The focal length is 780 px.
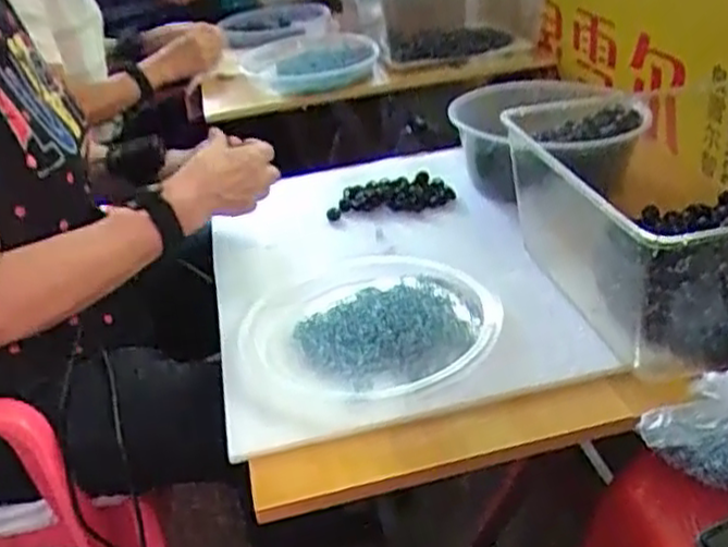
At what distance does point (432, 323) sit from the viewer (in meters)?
0.713

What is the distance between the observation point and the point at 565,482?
2.946ft

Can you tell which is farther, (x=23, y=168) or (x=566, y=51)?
(x=566, y=51)

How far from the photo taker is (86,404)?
2.609ft

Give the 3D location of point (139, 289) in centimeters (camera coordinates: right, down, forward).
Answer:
(-24.4, 1.7, 85.8)

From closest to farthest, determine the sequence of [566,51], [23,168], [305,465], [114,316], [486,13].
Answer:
1. [305,465]
2. [23,168]
3. [114,316]
4. [566,51]
5. [486,13]

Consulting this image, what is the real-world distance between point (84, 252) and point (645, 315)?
49.7 cm

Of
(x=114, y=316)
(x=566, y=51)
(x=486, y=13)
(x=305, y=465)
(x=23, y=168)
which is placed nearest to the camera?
(x=305, y=465)

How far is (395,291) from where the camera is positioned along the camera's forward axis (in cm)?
74.5

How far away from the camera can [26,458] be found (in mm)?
756

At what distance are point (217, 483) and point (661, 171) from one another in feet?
2.318

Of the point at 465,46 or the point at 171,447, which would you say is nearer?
the point at 171,447

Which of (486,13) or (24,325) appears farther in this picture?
(486,13)

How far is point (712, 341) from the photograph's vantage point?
664 mm

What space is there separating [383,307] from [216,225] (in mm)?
250

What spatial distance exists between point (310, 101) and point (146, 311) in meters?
0.587

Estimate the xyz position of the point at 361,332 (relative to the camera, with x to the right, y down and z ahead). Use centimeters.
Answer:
(-0.2, 5.3, 69.8)

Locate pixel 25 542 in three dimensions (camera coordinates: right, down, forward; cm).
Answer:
(-35.6, 28.3, 83.2)

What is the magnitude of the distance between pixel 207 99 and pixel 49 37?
10.35 inches

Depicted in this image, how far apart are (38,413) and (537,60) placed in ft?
3.366

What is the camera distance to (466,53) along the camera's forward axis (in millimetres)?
1407

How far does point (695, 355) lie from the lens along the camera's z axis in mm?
664

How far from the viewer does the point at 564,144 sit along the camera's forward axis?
895 mm
